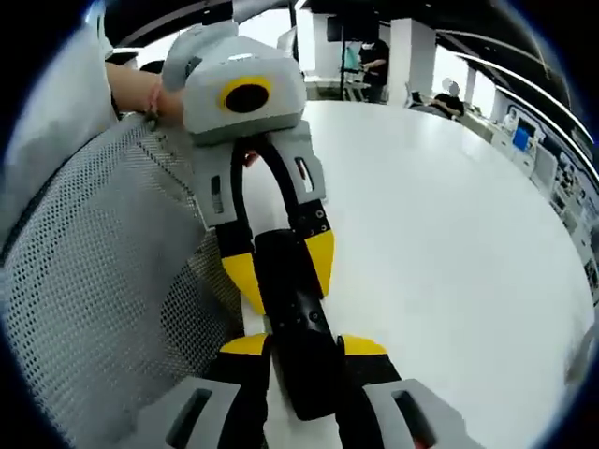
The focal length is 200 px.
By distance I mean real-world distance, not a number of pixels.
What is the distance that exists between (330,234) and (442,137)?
612 mm

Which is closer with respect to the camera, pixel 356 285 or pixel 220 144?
pixel 220 144

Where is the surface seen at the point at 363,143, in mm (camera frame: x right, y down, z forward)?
(124, -186, 343)

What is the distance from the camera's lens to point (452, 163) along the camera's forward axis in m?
0.318

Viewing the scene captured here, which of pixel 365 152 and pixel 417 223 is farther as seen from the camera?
pixel 365 152

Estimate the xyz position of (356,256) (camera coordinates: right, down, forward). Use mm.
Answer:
(50, 17, 175)

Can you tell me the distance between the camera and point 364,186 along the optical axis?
0.806 ft

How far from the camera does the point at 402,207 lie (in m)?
0.218

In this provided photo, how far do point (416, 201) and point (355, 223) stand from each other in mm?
104

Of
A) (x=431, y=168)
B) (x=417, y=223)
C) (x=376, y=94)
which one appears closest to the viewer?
(x=417, y=223)

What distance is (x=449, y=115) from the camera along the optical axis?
4.968ft

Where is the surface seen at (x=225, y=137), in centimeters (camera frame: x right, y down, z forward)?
(-4.9, -6.5, 10.9)

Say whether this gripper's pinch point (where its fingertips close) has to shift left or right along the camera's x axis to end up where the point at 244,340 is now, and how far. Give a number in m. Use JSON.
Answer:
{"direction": "left", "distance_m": 0.042}

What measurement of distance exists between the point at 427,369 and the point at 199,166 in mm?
225

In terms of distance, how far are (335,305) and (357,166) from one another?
218mm

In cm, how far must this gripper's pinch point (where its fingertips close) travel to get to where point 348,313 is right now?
2.9

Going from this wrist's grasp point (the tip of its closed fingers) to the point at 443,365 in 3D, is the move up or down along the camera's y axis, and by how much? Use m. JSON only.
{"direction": "down", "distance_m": 0.047}

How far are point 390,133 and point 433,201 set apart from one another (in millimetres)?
272

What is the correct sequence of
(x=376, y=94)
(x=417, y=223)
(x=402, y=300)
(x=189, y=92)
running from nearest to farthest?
(x=189, y=92) < (x=402, y=300) < (x=417, y=223) < (x=376, y=94)

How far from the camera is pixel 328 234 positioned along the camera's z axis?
0.141 meters

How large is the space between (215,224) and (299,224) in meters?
0.058

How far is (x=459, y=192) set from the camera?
9.70 inches

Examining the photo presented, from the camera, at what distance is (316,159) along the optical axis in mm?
133

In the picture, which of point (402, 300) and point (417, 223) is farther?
point (417, 223)

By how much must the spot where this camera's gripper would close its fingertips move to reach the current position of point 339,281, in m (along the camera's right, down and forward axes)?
(0.021, -0.019, 0.032)

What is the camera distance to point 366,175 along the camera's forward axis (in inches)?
10.38

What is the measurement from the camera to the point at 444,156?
1.102ft
